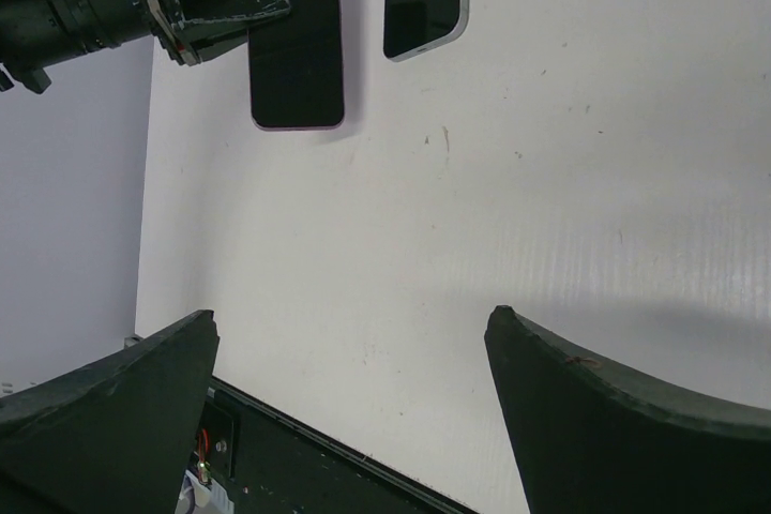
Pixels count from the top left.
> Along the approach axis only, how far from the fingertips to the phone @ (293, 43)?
10.5 in
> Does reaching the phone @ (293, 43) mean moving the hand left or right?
Left
